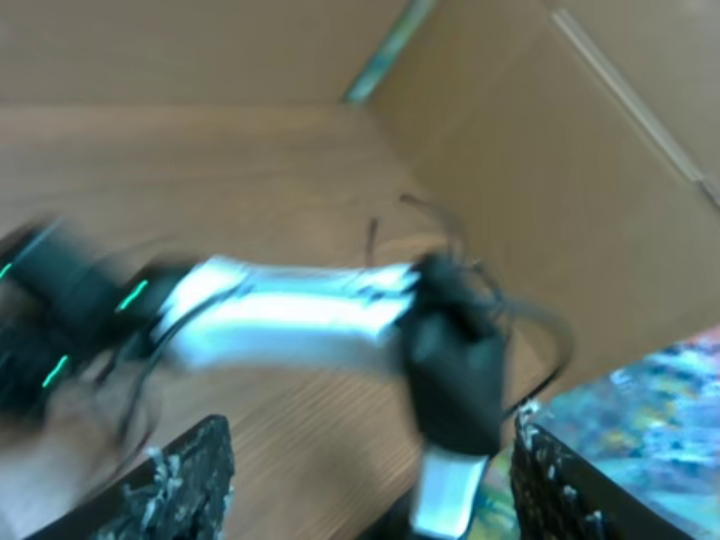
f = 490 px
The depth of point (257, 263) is 30.3 in.
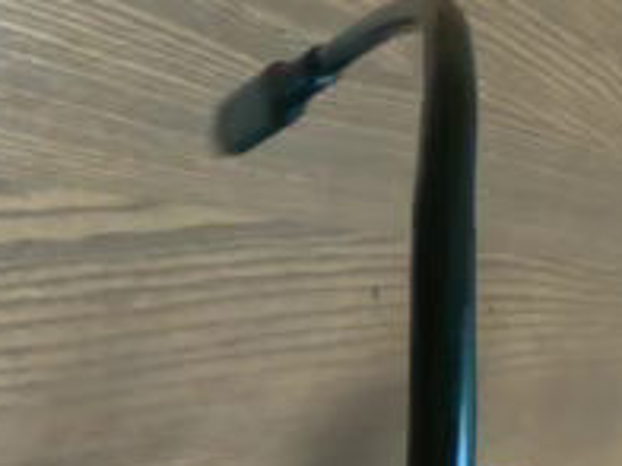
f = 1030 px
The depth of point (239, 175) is 19.5 in.
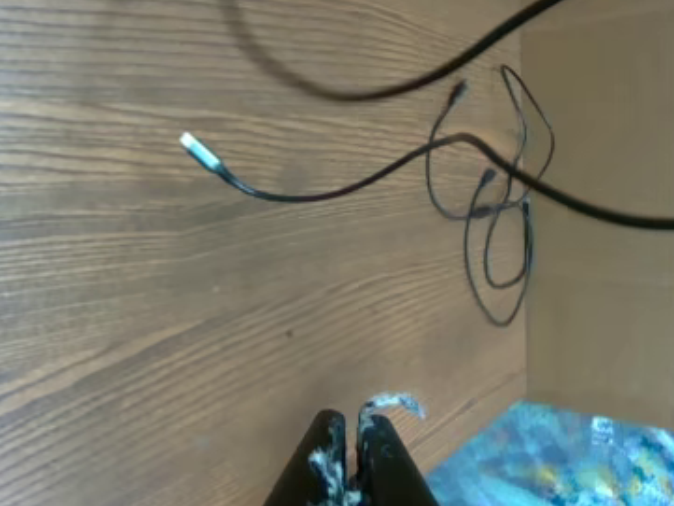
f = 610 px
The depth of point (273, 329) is 21.4 in.
